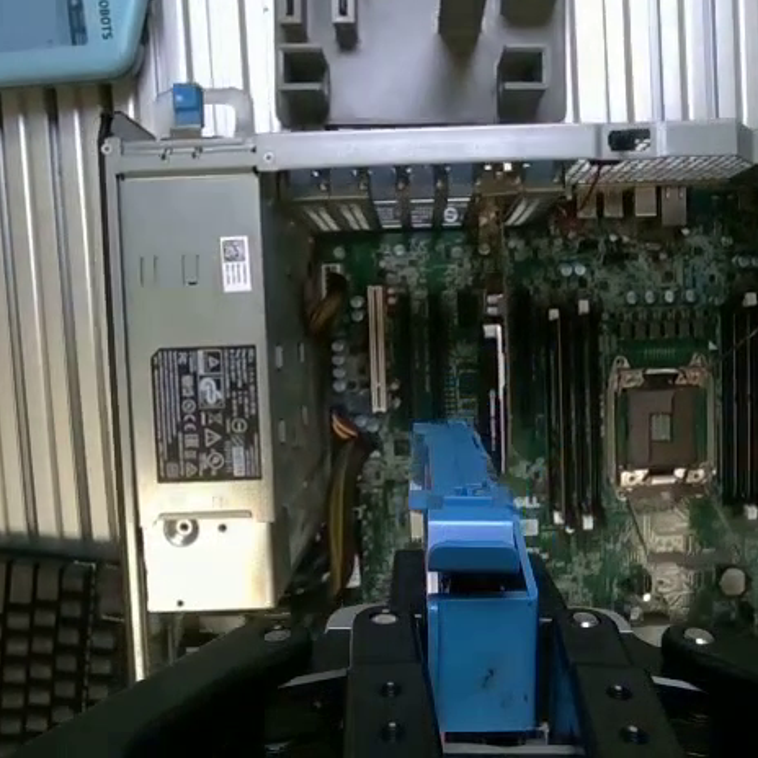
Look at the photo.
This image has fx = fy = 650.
(1) How long is it, the big silver box at (x=222, y=541) in centimetres?
Solution: 21.8
(2) Estimate depth: the big silver box at (x=222, y=541). [centimetres]
Solution: 31.0
